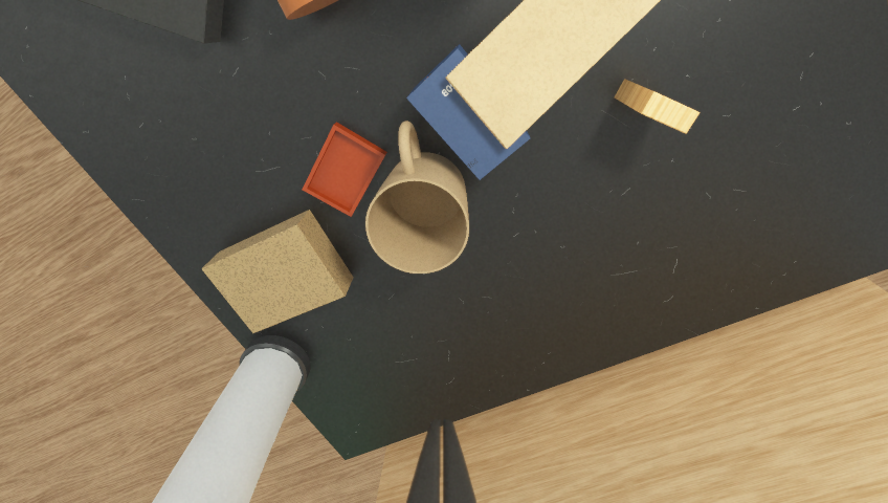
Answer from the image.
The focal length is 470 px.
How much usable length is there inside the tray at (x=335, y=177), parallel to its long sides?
7.4cm.
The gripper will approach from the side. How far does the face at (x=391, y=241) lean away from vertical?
2 deg.
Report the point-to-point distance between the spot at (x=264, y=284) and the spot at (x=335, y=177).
14.6cm.
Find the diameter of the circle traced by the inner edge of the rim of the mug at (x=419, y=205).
9.0cm.
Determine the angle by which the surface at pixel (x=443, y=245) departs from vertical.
2 deg.
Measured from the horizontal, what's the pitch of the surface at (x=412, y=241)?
87 deg.
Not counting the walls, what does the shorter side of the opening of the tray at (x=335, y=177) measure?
5.1cm.
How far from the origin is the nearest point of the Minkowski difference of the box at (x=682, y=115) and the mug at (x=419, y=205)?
16.4cm.
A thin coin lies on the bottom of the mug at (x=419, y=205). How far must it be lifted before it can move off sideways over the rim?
9.5cm.
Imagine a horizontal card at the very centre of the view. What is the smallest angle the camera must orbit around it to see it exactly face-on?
27 deg.
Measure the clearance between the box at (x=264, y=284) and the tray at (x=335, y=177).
2.3cm.
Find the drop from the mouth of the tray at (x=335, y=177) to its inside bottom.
0.8cm.
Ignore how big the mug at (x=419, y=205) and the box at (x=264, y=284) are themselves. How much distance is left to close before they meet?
8.5cm.
